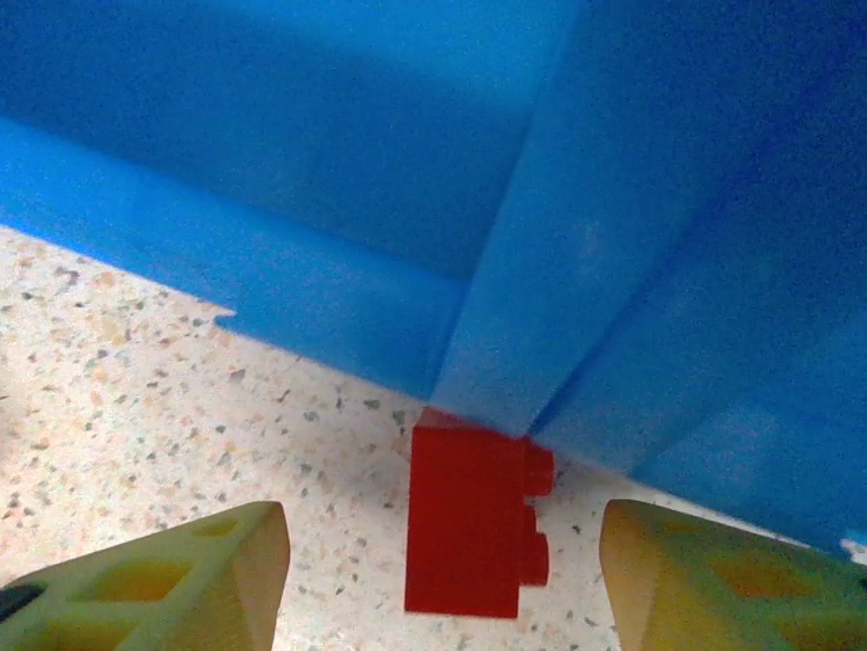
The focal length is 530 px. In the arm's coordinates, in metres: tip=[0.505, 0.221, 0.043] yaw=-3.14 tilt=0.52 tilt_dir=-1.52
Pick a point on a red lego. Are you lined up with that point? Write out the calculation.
Red lego: at (468, 524)
Where the gripper would land: (443, 528)
Error right in the picture ≈ 0.004 m
Error up in the picture ≈ 0.002 m
Picture right, in the arm's axes = (cos(yaw), sin(yaw)) = (cos(-3.14), sin(-3.14)) = (-1.000, -0.002)
Picture up, in the arm's axes = (-sin(yaw), cos(yaw)) = (0.002, -1.000)
Move = error right × picture right + error up × picture up = 0.004 × (-1.000, -0.002) + 0.002 × (0.002, -1.000) = (-0.004, -0.002) m
Target = tip + move = (0.505, 0.221) + (-0.004, -0.002) = (0.501, 0.219) m
Length of the move = √((-0.004)² + (-0.002)²) = 0.004 m
Lined up (within 0.02 m)? 0.004 < 0.02, so yes
